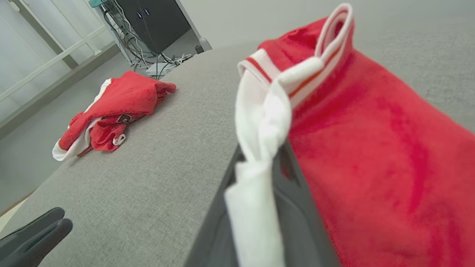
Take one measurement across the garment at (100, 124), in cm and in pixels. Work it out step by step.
Real span ~ 15.7 cm
Edges: (68, 157), (148, 77)
Apparent span = sqrt((148 - 68)**2 + (157 - 77)**2) = 113 px
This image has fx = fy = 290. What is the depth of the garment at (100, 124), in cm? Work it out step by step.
Depth = focal length * real span / apparent span = 290 * 15.7 / 113 = 40.3 cm
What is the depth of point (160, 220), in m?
0.235
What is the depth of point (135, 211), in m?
0.255
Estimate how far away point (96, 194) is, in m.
0.298
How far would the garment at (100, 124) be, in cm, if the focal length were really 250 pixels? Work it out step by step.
Depth = focal length * real span / apparent span = 250 * 15.7 / 113 = 34.7 cm
